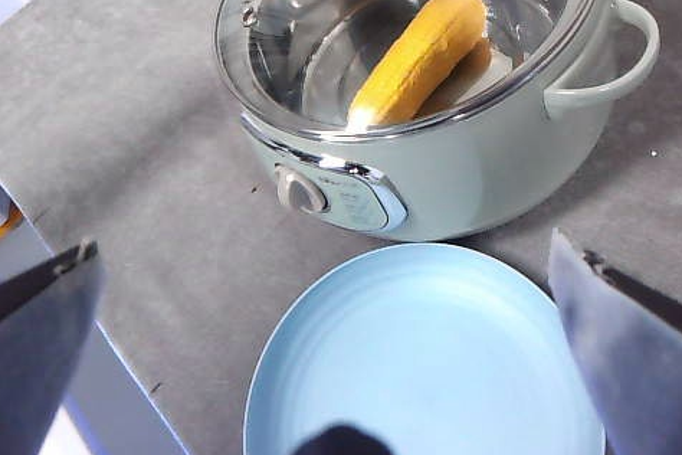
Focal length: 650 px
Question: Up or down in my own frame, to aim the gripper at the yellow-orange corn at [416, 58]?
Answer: down

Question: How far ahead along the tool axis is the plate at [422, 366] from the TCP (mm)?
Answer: 192

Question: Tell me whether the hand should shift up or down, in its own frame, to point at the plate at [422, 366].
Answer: down

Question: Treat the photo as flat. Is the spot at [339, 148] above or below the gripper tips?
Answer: above

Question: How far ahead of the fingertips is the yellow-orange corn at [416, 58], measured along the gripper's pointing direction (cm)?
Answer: 29.3

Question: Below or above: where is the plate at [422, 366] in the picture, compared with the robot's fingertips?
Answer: below

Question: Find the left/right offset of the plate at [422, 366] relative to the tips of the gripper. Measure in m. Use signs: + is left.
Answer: -0.053

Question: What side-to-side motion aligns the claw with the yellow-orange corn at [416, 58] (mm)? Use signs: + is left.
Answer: -55

